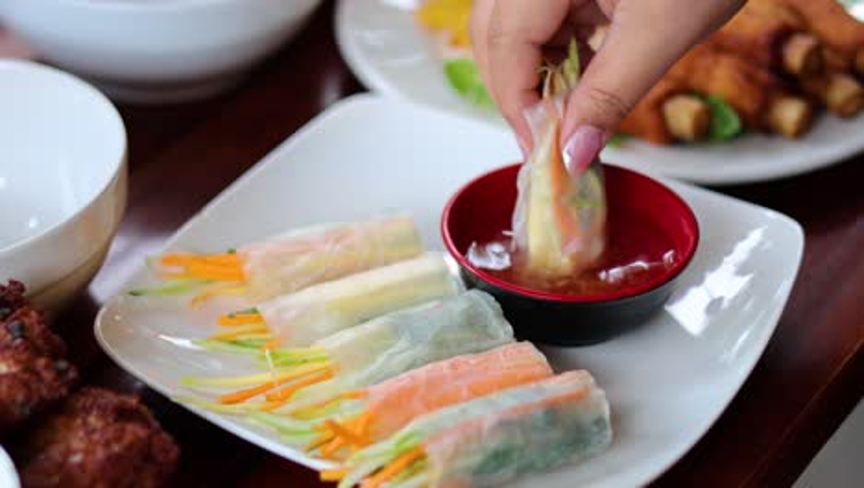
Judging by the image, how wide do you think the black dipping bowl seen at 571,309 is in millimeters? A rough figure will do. 89 millimeters.
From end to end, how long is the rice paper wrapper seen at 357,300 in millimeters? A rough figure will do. 68 millimeters.
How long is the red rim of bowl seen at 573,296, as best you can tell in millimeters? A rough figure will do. 89 millimeters.
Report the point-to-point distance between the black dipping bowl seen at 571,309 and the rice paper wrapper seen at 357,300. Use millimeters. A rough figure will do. 77 millimeters.
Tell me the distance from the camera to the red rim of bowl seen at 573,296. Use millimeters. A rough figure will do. 659 millimeters.
